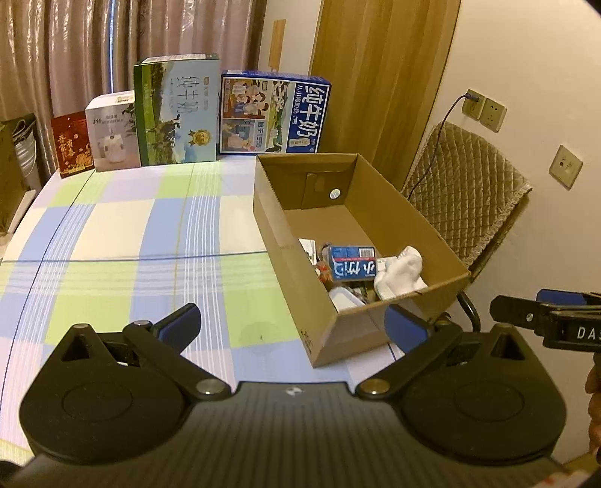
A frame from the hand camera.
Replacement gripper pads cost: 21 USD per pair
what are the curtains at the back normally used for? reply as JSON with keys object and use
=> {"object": "curtains", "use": "covering a window to block light and give privacy"}
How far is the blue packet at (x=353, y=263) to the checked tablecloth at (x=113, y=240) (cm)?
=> 41.0
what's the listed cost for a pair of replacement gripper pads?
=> 21 USD
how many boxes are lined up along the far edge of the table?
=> four
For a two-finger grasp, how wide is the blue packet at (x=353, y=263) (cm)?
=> 5.3
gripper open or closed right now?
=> open
